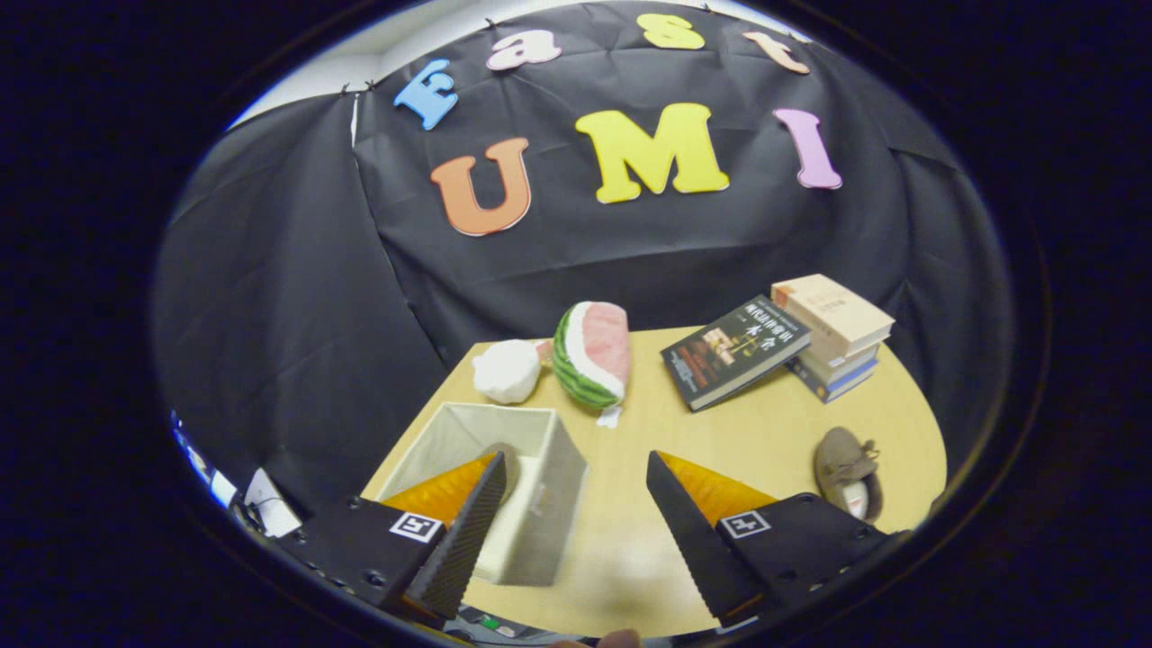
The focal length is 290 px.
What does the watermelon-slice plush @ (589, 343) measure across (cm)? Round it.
14 cm
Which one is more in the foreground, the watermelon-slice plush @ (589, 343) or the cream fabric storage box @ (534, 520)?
the cream fabric storage box
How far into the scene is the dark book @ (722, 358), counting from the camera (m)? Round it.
0.48 m
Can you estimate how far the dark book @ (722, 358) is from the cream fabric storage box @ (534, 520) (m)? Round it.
0.43 m
